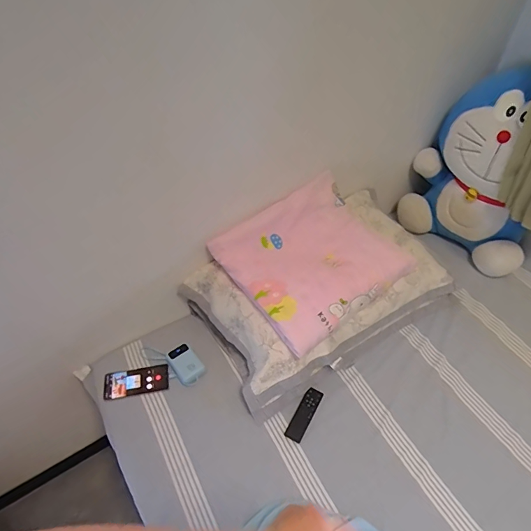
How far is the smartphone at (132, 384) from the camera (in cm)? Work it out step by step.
Edges: (103, 387), (169, 376)
True size parallel to the image plane ≈ 17.7 cm
Size in pixels = √((169 - 103)² + (387 - 376)²) = 67 px
Focal length ≈ 390 px
Depth = focal length · true size / size in pixels = 390 · 17.7 / 67 = 103.0 cm
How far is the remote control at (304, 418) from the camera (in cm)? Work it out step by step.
Edges: (316, 389), (291, 440)
True size parallel to the image plane ≈ 14.4 cm
Size in pixels = √((316 - 291)² + (440 - 389)²) = 57 px
Depth = focal length · true size / size in pixels = 390 · 14.4 / 57 = 98.5 cm
